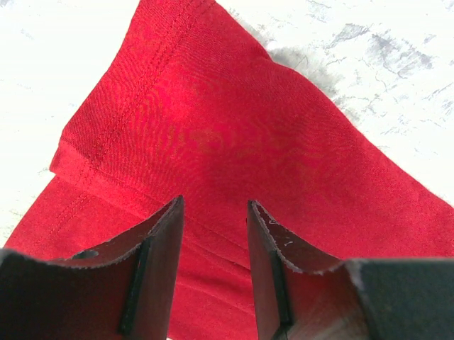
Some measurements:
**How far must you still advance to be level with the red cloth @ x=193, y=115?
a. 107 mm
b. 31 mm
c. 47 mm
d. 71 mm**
c

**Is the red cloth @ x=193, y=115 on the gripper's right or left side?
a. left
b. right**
a

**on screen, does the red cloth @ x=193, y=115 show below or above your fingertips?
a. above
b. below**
a

